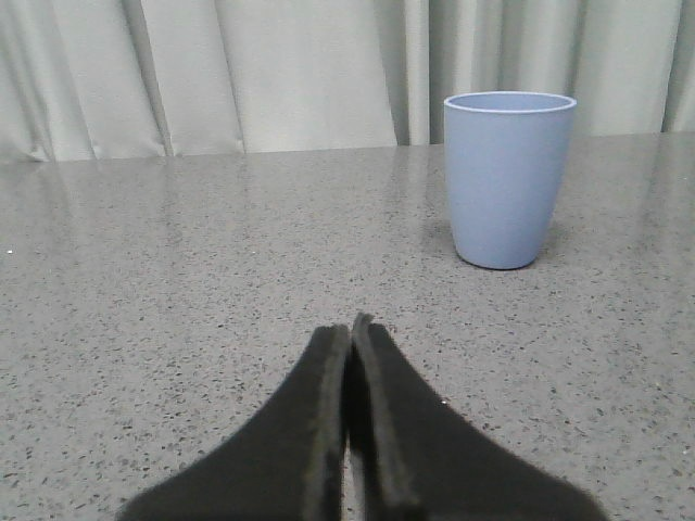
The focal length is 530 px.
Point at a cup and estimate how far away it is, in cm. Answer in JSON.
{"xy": [505, 138], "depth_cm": 30.3}
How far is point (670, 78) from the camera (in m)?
0.695
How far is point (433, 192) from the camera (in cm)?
50.4
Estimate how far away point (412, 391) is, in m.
0.088
